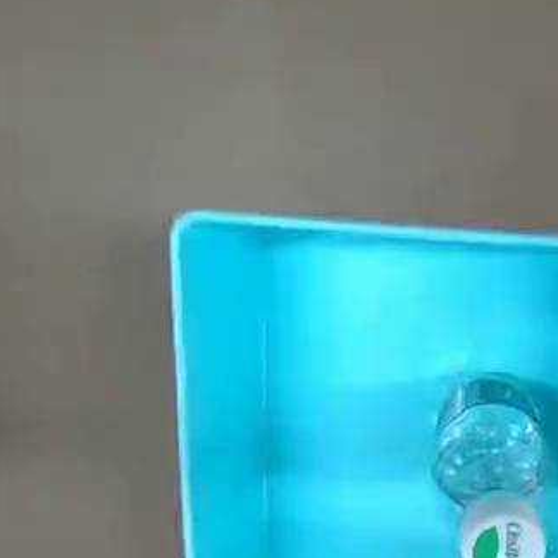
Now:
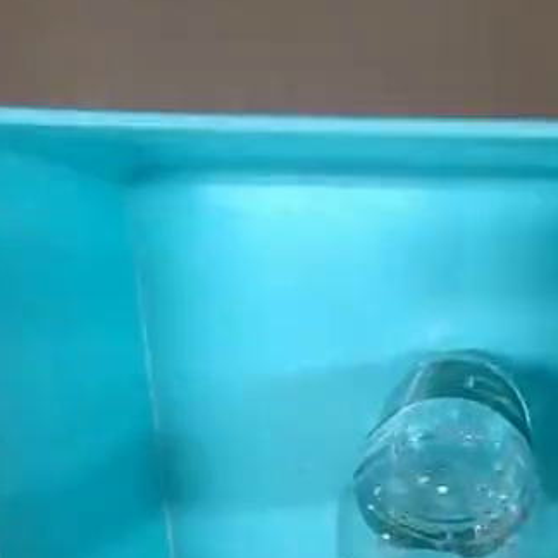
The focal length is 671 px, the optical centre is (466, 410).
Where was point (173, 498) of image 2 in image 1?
[272, 471]
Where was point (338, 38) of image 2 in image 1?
[413, 160]
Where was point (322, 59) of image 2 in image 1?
[402, 172]
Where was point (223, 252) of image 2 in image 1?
[324, 297]
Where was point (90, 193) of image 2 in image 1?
[247, 257]
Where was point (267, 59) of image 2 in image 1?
[365, 171]
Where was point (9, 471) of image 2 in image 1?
[201, 435]
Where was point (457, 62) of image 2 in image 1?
[492, 178]
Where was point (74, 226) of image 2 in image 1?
[238, 278]
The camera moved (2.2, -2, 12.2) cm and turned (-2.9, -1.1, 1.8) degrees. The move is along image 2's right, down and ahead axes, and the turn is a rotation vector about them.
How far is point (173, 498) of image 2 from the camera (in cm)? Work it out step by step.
In image 1: (272, 471)
Lens distortion: small
Corrected for the turn = (272, 471) rotated by (2.9, 1.1, -1.8) degrees = (288, 442)
Disparity in x = 288 - 173 = 115 px
Pixels from centre = 288 - 466 = -178 px
Depth = (focal length * move right - pixels from centre * move ahead) / disparity = (671 * 2.2 - (-178) * 12.2) / 115 = (1476.2 - (-2171.6)) / 115 = 3647.8 / 115 = 31.7 cm
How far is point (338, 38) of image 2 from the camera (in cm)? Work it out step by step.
In image 1: (413, 160)
Lens distortion: small
Corrected for the turn = (413, 160) rotated by (2.9, 1.1, -1.8) degrees = (416, 123)
Disparity in y = 123 - 38 = 85 px
Pixels from centre = 123 - 410 = -287 px
Depth = (focal length * move down - pixels from centre * move ahead) / disparity = (671 * (-2) - (-287) * 12.2) / 85 = (-1342 - (-3501.4)) / 85 = 2159.4 / 85 = 25.4 cm
